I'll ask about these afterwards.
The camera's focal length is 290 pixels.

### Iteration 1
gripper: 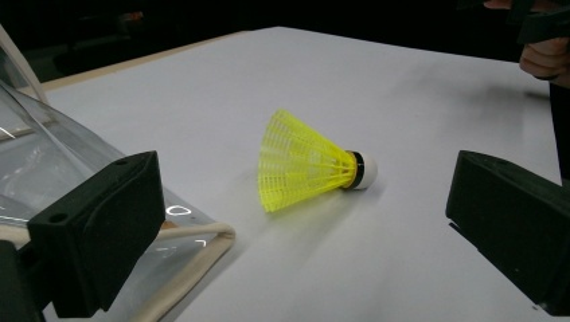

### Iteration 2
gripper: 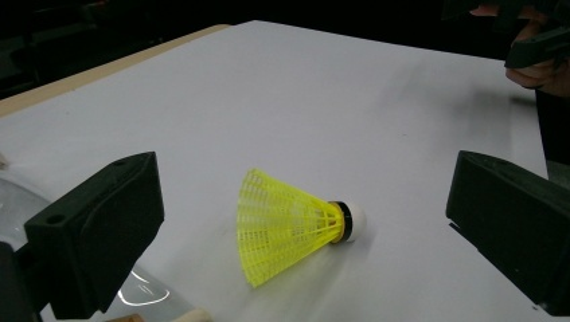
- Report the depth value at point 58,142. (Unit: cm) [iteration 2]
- 27.3 cm
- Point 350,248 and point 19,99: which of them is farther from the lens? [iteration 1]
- Point 19,99
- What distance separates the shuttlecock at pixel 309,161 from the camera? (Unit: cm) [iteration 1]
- 19.0 cm
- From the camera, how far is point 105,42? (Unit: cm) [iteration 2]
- 112.4 cm
